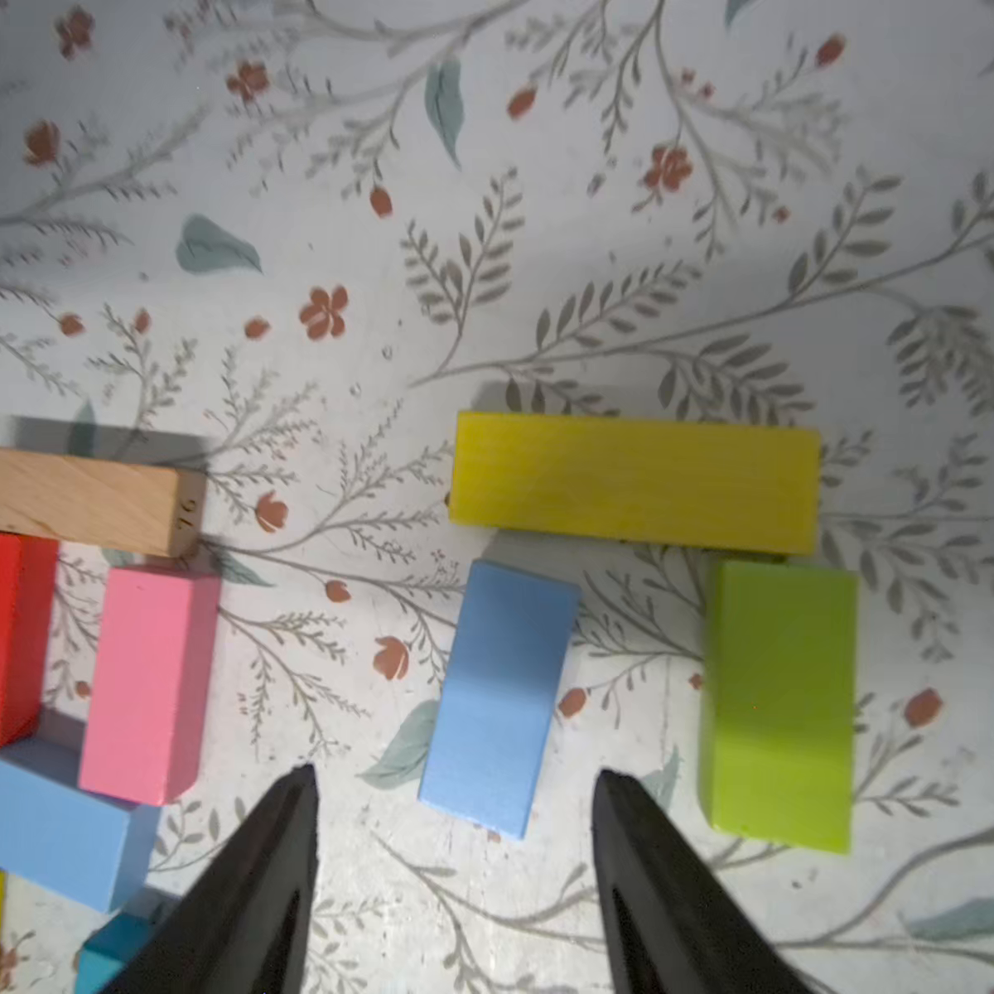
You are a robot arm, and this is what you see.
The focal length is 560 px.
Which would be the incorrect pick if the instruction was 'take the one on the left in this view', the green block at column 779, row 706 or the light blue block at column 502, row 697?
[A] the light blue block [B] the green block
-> [B]
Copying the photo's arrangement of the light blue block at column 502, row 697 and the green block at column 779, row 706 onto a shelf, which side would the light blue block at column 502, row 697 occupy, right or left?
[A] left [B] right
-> [A]
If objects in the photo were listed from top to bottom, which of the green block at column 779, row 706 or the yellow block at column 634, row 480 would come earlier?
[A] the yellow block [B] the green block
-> [A]
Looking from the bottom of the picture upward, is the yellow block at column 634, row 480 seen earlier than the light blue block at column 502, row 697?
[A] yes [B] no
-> [B]
